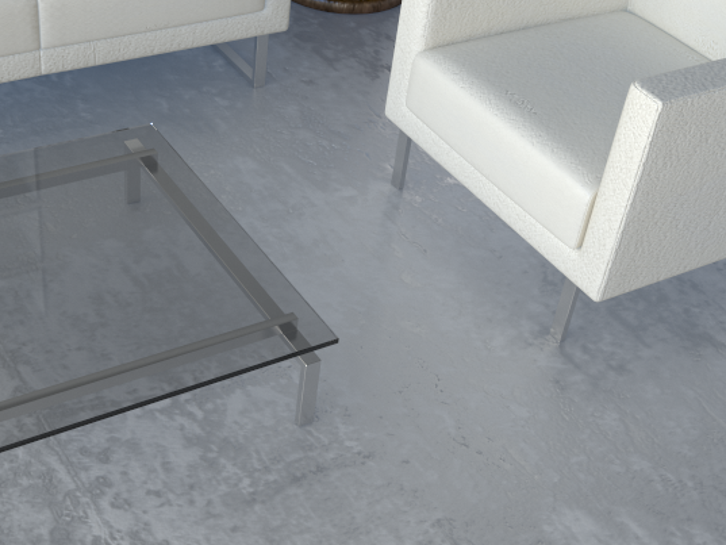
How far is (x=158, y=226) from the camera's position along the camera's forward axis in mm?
2281

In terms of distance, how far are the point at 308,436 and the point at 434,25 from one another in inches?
37.6

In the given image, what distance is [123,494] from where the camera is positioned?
1.99 metres

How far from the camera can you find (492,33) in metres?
2.69

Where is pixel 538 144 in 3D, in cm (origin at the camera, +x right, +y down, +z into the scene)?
(34, -25, 233)

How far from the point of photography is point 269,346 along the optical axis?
205 cm

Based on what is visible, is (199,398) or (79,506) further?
(199,398)

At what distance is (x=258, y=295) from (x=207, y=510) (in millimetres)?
401

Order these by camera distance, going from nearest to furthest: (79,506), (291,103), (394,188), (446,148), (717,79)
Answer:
(79,506) → (717,79) → (446,148) → (394,188) → (291,103)

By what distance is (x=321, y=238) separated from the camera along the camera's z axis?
8.65 feet

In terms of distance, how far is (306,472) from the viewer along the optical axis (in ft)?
6.84

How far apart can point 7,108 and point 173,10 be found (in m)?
0.48

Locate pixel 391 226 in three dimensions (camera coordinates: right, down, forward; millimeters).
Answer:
(63, -102, 2704)

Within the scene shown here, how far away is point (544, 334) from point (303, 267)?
523mm

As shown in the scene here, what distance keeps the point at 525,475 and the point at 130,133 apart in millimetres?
1090

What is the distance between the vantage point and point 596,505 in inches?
83.1

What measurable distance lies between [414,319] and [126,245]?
61 centimetres

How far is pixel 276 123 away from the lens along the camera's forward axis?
2.99 meters

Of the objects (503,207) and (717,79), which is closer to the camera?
(717,79)

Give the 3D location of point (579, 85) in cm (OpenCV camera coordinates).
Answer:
(44, -38, 251)

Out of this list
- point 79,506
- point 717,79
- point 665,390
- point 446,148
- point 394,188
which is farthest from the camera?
point 394,188

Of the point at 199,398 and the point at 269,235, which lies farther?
the point at 269,235

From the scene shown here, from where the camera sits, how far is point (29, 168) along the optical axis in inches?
93.8
